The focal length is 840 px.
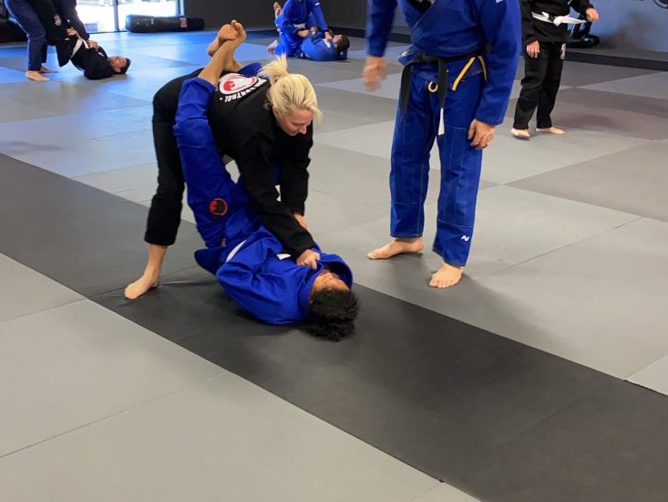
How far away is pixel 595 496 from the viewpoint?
8.19 ft

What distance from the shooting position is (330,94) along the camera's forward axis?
884cm

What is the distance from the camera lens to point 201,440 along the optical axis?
2.73m

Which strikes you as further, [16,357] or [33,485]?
[16,357]

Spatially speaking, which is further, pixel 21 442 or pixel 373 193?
pixel 373 193

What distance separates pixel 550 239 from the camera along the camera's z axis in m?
4.67

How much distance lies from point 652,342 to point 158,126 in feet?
7.66

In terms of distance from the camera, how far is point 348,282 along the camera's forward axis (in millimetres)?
3709

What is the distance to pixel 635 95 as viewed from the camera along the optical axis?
9005 mm

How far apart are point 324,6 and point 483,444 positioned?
14.0 metres

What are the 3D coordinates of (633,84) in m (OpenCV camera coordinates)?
(3.47, -1.92, 9.71)

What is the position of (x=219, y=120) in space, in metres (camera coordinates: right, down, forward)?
(-0.49, -0.56, 3.56)

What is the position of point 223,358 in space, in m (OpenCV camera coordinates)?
(-0.43, 0.42, 3.28)

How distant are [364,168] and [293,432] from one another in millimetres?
3488

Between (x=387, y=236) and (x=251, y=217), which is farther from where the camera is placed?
(x=387, y=236)

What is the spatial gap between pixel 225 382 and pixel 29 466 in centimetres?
77

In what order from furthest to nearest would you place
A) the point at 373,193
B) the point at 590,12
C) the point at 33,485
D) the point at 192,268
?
the point at 590,12 > the point at 373,193 > the point at 192,268 > the point at 33,485

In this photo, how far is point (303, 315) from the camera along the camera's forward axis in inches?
140

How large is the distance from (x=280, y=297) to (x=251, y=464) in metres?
1.00

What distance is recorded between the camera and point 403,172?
13.7ft

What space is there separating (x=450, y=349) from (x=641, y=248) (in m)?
1.72

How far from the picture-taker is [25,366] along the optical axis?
3.19m

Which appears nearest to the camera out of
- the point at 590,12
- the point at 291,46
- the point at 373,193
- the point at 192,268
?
the point at 192,268
